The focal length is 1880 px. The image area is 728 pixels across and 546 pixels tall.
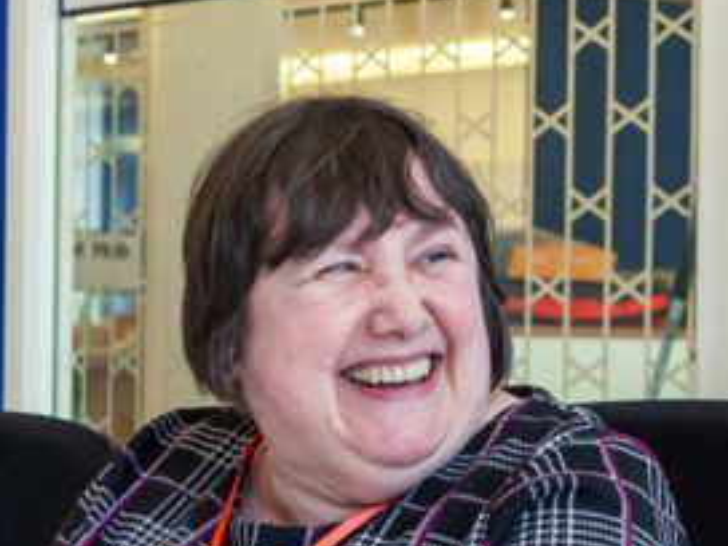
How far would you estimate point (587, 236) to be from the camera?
2660 mm

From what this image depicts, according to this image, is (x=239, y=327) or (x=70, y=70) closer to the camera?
(x=239, y=327)

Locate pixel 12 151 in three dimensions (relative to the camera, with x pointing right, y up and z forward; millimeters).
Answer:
(-636, 219, 3452)

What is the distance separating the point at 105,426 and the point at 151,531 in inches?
66.6

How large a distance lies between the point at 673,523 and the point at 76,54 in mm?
2176

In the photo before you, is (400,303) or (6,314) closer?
(400,303)

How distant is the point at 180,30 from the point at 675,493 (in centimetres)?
189

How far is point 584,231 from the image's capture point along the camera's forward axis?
2.66m

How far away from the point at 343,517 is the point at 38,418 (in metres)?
0.48

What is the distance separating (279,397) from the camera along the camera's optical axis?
1.70m

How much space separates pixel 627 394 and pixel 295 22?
0.88 metres

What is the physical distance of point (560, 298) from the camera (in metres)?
2.69

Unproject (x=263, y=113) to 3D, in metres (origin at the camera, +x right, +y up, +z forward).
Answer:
(-0.09, 0.15, 1.78)

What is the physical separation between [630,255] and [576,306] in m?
0.12

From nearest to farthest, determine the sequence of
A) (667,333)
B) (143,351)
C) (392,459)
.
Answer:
(392,459), (667,333), (143,351)

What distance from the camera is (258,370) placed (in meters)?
1.74

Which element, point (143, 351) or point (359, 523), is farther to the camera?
point (143, 351)

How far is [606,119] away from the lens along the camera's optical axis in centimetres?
263

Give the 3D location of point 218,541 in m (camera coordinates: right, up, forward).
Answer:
(-0.13, -0.24, 1.70)

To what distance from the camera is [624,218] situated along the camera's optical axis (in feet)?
8.56

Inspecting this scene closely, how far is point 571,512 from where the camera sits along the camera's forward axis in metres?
1.47

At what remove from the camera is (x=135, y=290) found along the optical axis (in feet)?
11.2

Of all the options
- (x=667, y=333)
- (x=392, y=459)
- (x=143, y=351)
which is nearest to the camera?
(x=392, y=459)
